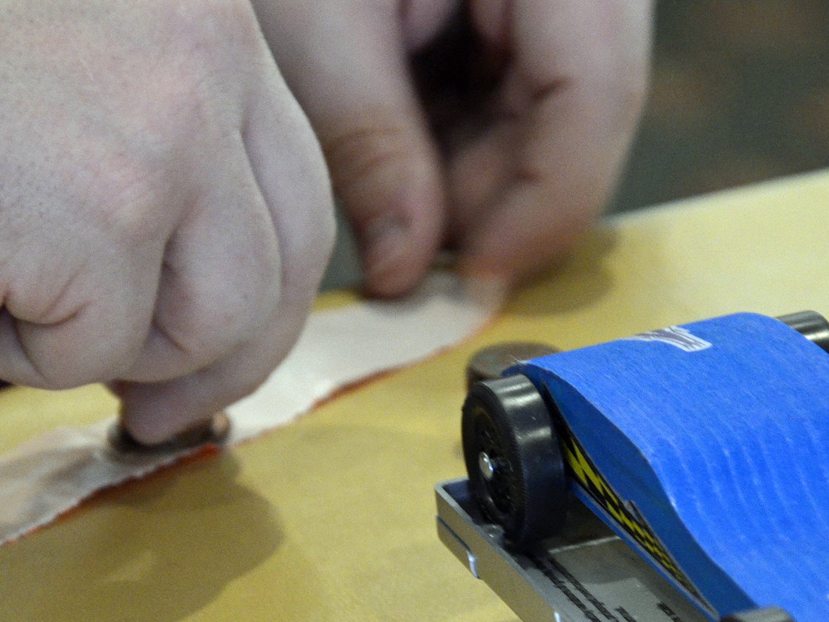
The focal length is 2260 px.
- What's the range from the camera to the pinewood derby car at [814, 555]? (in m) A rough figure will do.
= 0.38
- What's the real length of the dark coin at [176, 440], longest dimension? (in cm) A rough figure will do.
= 3
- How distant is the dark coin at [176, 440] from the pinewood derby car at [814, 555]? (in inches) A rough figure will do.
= 8
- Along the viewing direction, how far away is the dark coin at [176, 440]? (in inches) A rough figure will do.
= 21
